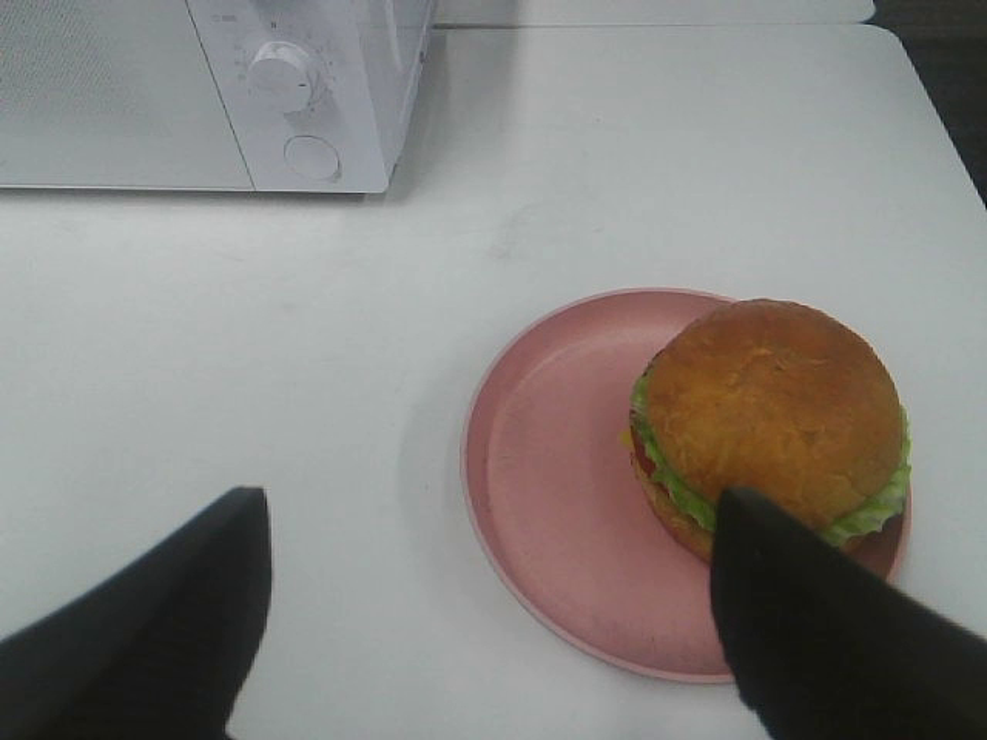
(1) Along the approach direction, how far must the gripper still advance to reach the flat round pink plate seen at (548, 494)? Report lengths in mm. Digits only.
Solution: 238
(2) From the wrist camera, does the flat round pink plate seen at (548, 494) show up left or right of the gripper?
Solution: right
